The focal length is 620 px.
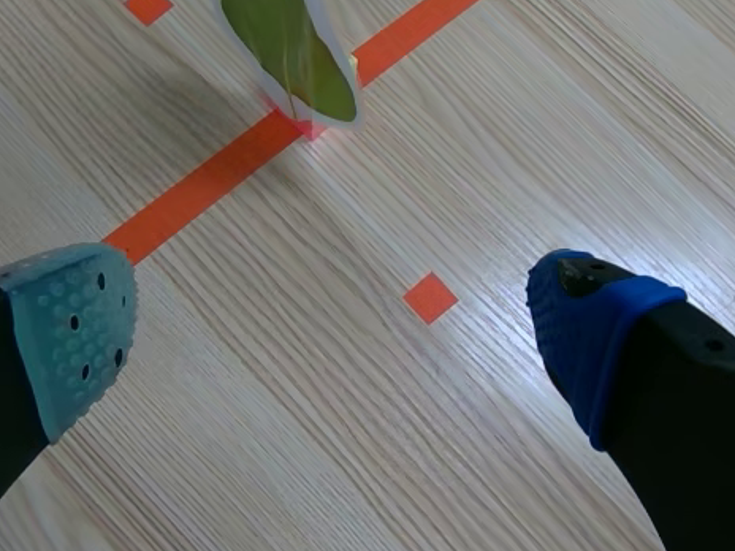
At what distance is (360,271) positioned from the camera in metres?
0.305

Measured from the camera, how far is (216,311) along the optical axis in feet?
0.966

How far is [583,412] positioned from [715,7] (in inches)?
14.35

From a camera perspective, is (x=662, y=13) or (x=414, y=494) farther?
(x=662, y=13)

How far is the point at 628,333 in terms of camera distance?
0.094 meters

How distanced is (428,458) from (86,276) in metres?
0.210

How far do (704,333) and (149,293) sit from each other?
10.08 inches

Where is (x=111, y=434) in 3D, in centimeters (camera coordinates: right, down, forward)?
(-11.2, 7.0, 27.7)

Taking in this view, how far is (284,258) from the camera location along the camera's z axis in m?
0.303

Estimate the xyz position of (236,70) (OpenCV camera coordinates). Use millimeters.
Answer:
(-69, -109, 327)

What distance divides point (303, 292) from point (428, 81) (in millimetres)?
135

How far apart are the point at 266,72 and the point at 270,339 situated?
0.122m

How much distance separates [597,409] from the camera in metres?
0.103

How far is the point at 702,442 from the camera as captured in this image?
8.0 centimetres

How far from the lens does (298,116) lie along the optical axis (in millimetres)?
297

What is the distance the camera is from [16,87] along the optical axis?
31.4cm

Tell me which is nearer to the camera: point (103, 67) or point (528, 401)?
point (528, 401)

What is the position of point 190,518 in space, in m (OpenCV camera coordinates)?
(-0.076, 0.105, 0.271)

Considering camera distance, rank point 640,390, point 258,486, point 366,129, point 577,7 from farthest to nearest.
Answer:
point 577,7 → point 366,129 → point 258,486 → point 640,390

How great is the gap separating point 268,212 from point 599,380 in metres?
0.230

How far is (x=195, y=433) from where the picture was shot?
0.919 ft

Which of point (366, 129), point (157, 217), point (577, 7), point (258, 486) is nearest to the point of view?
point (258, 486)
